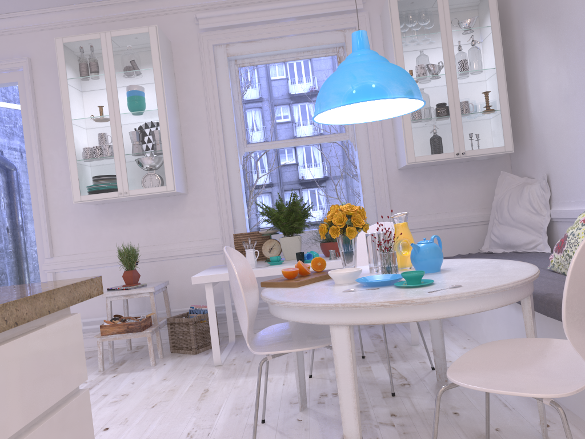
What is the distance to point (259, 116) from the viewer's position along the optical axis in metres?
4.47

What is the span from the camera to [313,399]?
8.43ft

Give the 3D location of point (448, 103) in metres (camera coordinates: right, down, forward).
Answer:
(1.19, -0.89, 3.88)

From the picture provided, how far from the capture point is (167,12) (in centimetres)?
433

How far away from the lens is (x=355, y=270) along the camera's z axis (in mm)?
2208

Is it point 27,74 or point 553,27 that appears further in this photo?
point 27,74

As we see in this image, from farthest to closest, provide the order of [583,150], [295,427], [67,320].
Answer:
[583,150]
[295,427]
[67,320]

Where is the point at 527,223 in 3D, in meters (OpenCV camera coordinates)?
(1.72, 0.03, 3.72)

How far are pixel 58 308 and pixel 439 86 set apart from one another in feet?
11.4

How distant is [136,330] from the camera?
3.56 meters

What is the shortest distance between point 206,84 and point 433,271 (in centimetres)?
289

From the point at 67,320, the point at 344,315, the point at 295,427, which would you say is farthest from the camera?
the point at 295,427

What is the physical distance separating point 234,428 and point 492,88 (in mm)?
3072

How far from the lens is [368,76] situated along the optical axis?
91.0 inches

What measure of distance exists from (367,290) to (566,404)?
1.05 meters

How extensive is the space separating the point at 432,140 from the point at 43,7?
3410 mm

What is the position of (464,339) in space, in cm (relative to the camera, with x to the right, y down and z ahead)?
(114, 79, 337)

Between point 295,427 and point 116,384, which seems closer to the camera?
point 295,427

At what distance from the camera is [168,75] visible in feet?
13.5

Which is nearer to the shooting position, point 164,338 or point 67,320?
point 67,320

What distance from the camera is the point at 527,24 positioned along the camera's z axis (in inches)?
145

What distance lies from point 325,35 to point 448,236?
1998mm

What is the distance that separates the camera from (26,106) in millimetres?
4432
